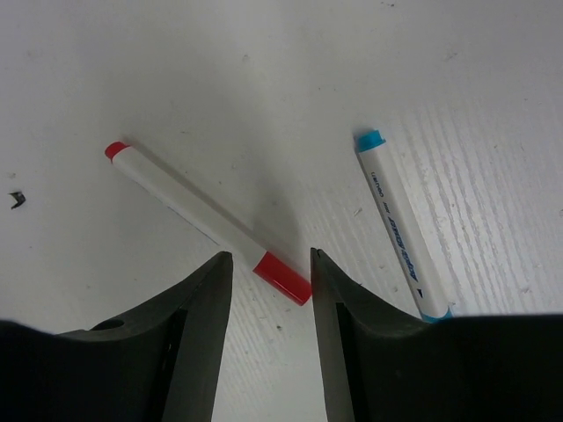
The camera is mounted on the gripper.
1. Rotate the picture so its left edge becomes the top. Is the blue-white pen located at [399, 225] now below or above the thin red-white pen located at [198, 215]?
below
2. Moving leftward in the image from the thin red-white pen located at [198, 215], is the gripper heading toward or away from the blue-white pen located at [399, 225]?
away from
